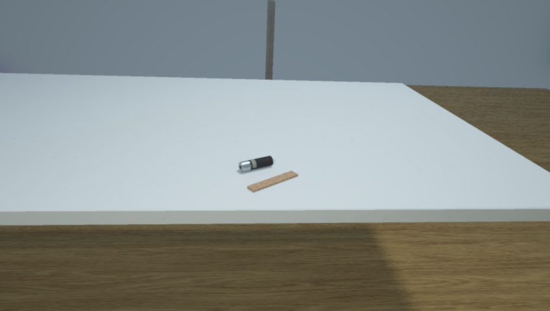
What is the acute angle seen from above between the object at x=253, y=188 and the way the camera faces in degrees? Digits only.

49

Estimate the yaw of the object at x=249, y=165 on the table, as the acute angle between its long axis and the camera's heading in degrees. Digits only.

57

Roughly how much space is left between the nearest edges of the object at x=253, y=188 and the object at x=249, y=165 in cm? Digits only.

4.1

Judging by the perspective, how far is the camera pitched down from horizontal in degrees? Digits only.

24

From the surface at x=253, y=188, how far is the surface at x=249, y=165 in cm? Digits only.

7.4

